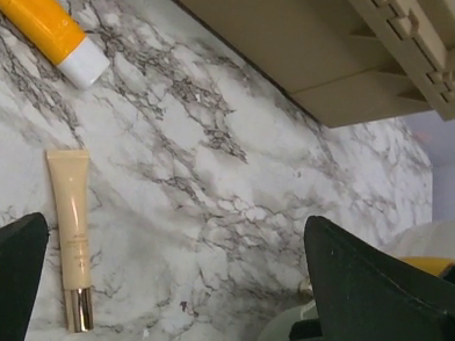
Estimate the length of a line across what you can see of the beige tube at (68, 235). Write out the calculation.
Real size ≈ 12.4 cm
Edges: (67, 149), (71, 330)
Size in pixels = √((71 − 67)² + (330 − 149)²) = 181 px
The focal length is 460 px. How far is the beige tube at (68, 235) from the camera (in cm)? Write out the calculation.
Depth = focal length × real size ÷ size in pixels = 460 × 12.4 ÷ 181 = 31.5 cm
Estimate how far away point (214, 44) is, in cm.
48.0
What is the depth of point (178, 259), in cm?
39.7
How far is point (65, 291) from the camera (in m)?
0.308
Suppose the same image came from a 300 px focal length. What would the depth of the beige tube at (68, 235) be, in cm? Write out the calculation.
Depth = focal length × real size ÷ size in pixels = 300 × 12.4 ÷ 181 = 20.6 cm
